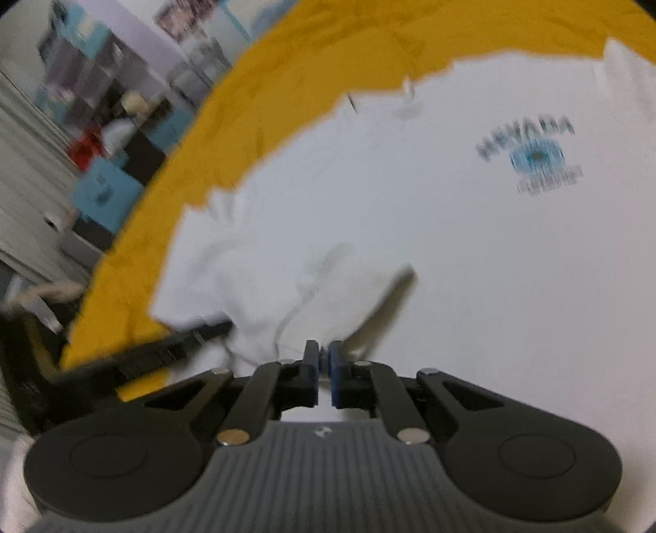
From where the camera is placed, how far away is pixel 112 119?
6.181ft

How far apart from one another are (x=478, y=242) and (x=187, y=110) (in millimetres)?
1973

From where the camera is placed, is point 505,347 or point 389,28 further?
point 389,28

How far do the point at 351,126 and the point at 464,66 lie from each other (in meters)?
0.17

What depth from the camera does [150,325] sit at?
0.40m

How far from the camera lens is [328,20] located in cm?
85.5

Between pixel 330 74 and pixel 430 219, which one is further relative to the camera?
pixel 330 74

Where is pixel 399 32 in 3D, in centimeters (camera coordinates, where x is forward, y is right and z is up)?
(47.0, 15.8, 50.3)

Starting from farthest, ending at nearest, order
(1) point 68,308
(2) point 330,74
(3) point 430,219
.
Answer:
(1) point 68,308
(2) point 330,74
(3) point 430,219

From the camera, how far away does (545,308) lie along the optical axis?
0.447ft

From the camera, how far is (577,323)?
120 millimetres

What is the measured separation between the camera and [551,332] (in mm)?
128

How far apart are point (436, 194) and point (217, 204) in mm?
321

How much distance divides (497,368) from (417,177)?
17.1cm

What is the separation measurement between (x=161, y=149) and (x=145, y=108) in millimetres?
376

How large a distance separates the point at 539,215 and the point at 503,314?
7.6cm

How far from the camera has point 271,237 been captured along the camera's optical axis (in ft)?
1.05

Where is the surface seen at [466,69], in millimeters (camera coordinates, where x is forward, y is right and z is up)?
(284, 176, 255)

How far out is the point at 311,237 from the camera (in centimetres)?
28.1

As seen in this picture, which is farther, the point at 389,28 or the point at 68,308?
the point at 68,308

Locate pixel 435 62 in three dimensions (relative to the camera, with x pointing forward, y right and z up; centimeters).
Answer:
(33.8, 15.9, 30.5)

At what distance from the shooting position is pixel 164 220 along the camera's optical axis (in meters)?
0.59

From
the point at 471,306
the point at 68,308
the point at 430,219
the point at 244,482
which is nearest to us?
the point at 244,482
